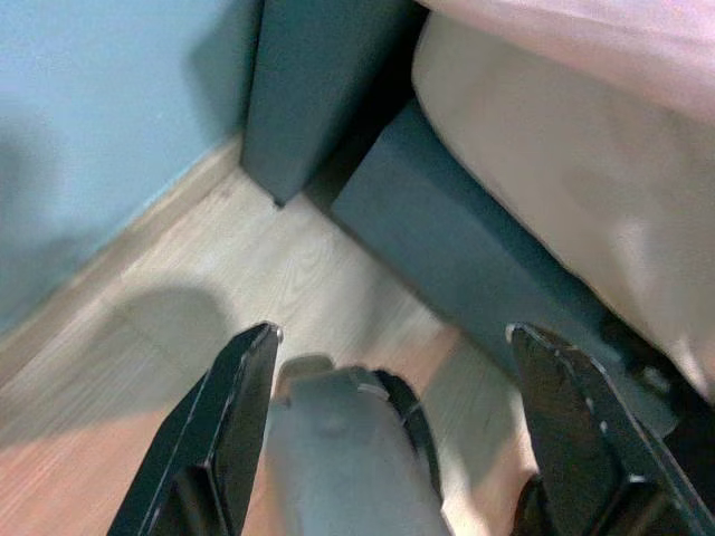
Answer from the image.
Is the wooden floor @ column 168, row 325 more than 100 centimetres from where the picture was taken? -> no
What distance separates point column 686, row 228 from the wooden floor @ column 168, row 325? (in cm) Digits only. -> 50.4
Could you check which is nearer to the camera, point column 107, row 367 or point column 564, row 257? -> point column 564, row 257
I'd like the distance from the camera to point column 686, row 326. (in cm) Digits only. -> 30.6
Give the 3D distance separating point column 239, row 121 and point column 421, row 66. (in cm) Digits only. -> 27.3
